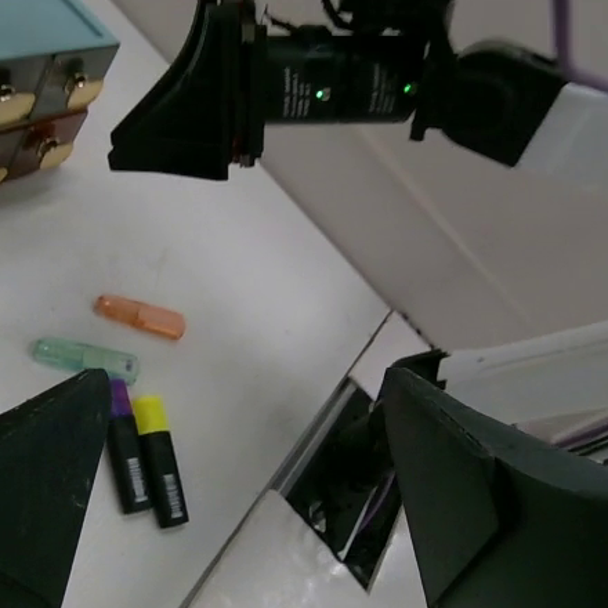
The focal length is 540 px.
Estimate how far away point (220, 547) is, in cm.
42.9
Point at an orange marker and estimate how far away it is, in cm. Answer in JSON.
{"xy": [156, 319], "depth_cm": 50.1}
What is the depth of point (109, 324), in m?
0.481
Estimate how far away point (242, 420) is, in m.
0.513
